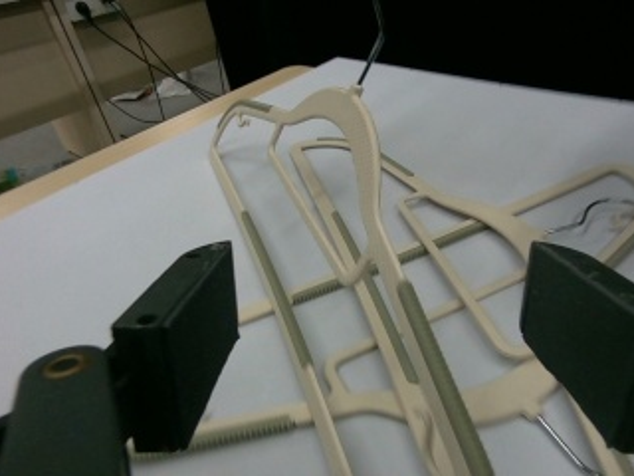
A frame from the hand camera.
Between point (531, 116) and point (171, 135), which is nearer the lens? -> Point (531, 116).
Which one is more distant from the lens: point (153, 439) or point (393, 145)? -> Point (393, 145).
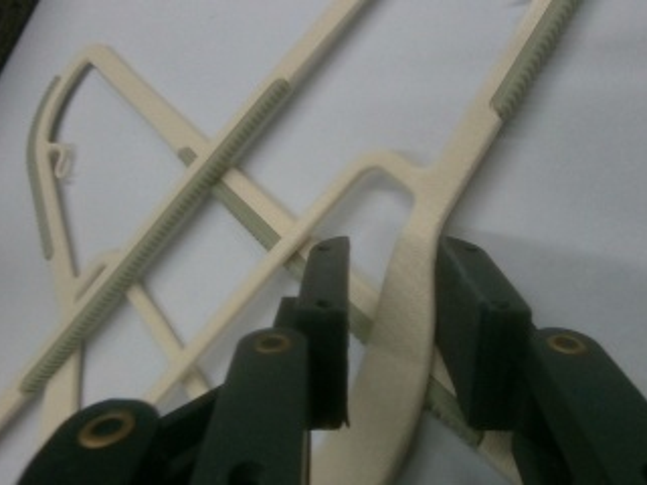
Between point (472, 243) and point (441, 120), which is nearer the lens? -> Point (472, 243).
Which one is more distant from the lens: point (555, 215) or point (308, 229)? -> Point (308, 229).
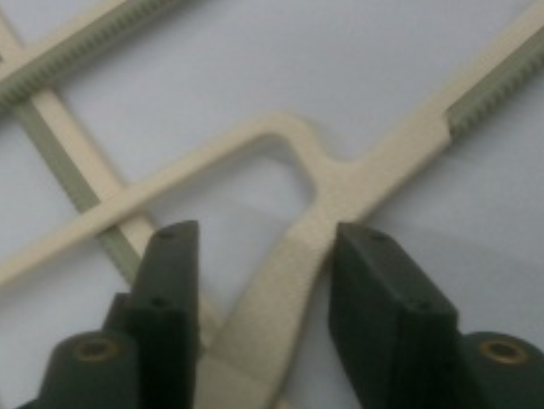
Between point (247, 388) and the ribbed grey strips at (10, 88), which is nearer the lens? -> Point (247, 388).
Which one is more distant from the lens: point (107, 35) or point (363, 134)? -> Point (107, 35).
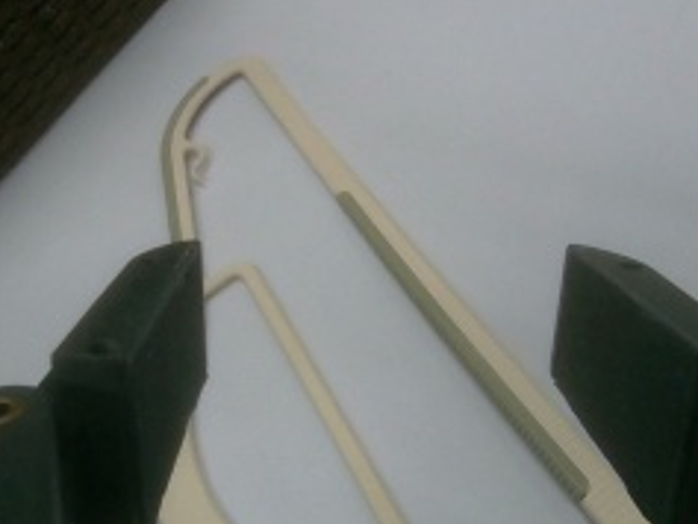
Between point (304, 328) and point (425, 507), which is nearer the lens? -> Point (425, 507).
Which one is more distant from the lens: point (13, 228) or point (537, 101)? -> Point (13, 228).
